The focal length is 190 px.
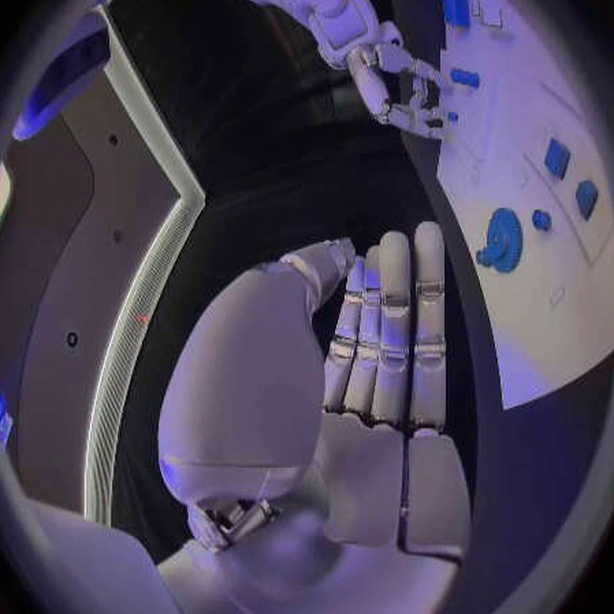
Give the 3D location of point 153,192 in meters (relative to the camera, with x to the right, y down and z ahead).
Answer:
(-1.032, -0.617, 0.910)

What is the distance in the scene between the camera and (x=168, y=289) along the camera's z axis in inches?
36.84

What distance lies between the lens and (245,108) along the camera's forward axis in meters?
0.695

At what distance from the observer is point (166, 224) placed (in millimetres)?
966

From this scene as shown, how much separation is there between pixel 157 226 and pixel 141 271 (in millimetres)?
272

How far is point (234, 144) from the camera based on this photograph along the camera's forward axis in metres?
0.860

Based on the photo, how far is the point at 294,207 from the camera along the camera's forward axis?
72.8cm

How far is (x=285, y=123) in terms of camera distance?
0.723 meters

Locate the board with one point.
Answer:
(562, 319)

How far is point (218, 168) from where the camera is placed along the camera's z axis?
101.5cm

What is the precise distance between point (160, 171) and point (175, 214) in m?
0.301

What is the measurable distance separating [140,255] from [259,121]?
96.1 cm

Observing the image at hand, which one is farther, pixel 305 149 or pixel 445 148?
pixel 305 149

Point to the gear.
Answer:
(499, 237)

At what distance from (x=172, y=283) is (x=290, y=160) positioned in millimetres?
875

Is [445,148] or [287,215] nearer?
[445,148]

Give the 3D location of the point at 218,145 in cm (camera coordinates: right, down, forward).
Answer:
(-53.2, -77.4, 88.2)

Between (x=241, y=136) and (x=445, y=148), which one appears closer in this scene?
(x=445, y=148)

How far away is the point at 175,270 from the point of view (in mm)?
974
